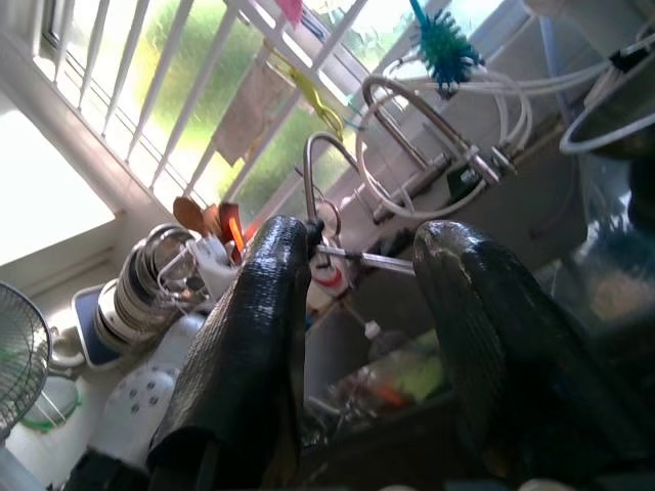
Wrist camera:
### From where the camera stands, is point (213, 110) or point (16, 63) closer?
point (213, 110)

### camera to point (178, 147) longer than camera to point (374, 248)? True or false?
true

### What's the depth of point (269, 313) in this frame (meters)? Round it. Leave out the unit.
0.06

### Give the depth of point (31, 70) relative to the camera. Report lengths in meters. Round it. Leave out the unit.
1.12

### What is the distance between the camera and point (173, 165) (meters)? Round it. Leave out the unit.
1.10

### What is the true 3D distance from point (269, 313) to point (374, 248) (meters)? Round it. Leave out the unit.
0.71

### how far between point (213, 110) and point (178, 147)
Report lengths in meters. Round it. Leave out the unit.
0.18

